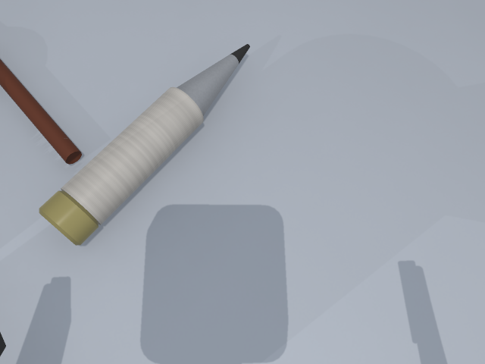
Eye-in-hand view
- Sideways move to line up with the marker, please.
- left 3.5 centimetres
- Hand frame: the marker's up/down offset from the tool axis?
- up 0.4 centimetres
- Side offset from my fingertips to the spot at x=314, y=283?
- right 2.2 centimetres
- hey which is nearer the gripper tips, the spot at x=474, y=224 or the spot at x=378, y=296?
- the spot at x=378, y=296
